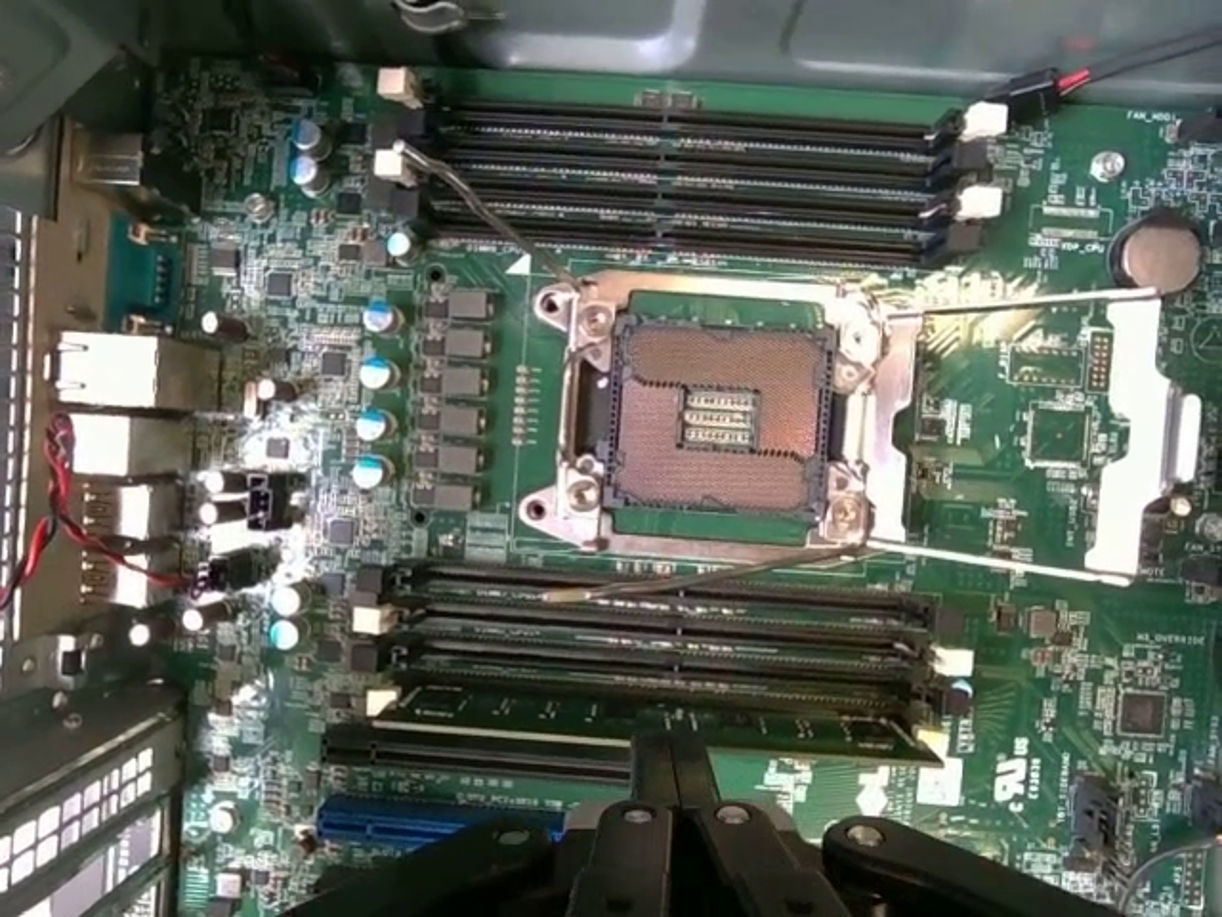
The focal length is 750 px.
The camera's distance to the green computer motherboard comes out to 0.20 meters.
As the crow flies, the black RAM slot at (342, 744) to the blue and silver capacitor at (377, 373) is 0.10 meters.
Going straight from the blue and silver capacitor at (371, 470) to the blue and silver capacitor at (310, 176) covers 0.08 meters.
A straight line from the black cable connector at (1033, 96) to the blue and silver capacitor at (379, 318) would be 0.18 meters long.
